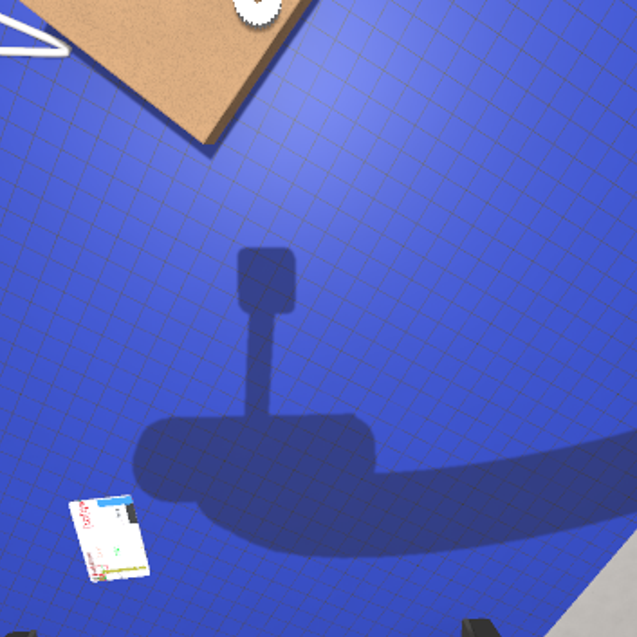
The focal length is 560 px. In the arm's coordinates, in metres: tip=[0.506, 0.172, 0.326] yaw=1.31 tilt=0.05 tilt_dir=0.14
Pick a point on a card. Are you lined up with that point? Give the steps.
Card: pixel (110, 538)
Going straight down, the gripper lands at: (269, 306)
Gap right in the image: about -0.145 m
Gap up in the image: about -0.208 m
Image right, in the arm's axes = (cos(yaw), sin(yaw)) = (cos(1.31), sin(1.31)) = (0.258, 0.966)
Image up, in the arm's axes = (-sin(yaw), cos(yaw)) = (-0.966, 0.258)
Move = gap right * image right + gap up * image up = -0.145 * (0.258, 0.966) + (-0.208) * (-0.966, 0.258) = (0.164, -0.194) m
Goal = tip + move = (0.506, 0.172) + (0.164, -0.194) = (0.670, -0.022) m
Length of the move = sqrt(0.164^2 + (-0.194)^2) = 0.254 m
Lined up (within 0.02 m)? 0.254 >= 0.02, so no
